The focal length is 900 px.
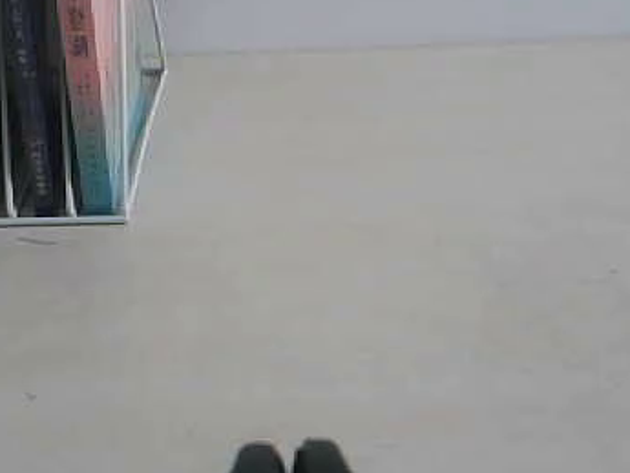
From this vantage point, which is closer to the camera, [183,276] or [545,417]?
[545,417]

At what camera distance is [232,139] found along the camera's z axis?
55.5cm

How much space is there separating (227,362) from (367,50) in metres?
0.355

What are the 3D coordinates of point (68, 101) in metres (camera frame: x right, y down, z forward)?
(-0.123, -0.067, 0.449)

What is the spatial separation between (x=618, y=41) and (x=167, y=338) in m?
0.447

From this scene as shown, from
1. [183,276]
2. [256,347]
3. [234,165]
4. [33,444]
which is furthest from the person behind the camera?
[234,165]

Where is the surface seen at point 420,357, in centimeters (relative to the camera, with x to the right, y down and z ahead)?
(4.5, 5.2, 38.6)

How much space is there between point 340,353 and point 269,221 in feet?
0.365

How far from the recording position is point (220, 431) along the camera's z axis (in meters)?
0.349

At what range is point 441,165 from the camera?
0.528 m

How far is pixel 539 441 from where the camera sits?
1.132 ft

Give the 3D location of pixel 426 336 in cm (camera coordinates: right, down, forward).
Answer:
(4.9, 4.4, 39.7)

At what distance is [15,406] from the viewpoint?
0.362 m

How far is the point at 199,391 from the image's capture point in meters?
0.368

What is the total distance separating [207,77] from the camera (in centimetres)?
63.4

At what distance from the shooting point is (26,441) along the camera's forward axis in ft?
1.133

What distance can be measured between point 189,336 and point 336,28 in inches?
13.48

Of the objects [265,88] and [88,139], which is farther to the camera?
[265,88]

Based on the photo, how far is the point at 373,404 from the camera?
1.186 feet

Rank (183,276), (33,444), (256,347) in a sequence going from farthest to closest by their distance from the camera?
(183,276)
(256,347)
(33,444)

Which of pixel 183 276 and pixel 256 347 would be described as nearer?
pixel 256 347

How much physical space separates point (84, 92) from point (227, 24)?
0.792ft

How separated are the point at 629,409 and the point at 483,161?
0.675 ft
